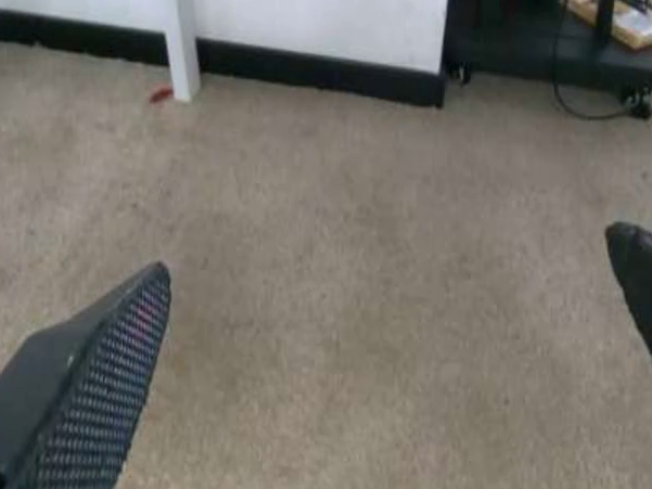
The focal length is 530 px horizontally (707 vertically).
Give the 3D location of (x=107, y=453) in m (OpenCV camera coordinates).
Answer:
(-0.040, 0.029, 0.099)

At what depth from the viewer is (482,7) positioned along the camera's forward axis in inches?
37.44

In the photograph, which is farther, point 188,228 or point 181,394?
point 188,228

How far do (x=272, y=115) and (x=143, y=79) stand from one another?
253 millimetres

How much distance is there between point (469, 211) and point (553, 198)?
13.9cm

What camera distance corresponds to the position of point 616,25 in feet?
3.093

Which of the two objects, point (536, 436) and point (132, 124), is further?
point (132, 124)

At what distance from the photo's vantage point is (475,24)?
965 millimetres

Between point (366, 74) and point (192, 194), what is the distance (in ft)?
1.157

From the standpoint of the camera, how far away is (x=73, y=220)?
0.708 metres

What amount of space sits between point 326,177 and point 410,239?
15.6 cm

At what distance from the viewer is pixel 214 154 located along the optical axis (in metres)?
0.814

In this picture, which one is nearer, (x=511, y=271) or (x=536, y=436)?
(x=536, y=436)

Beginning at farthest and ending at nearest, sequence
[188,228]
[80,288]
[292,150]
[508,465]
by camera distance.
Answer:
[292,150] → [188,228] → [80,288] → [508,465]

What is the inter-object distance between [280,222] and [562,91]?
61.1 cm

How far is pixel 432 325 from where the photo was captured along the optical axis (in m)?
0.611

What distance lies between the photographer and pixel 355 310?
62.2cm

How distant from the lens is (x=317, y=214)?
732mm

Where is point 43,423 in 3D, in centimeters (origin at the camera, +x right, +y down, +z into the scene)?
(-4.2, 2.0, 8.1)

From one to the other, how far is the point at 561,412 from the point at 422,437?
15.3 cm

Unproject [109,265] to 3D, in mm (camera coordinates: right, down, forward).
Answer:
(-267, 20, 658)

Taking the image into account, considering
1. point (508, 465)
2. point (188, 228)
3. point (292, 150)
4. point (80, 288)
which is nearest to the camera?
point (508, 465)

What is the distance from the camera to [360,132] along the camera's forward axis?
863mm
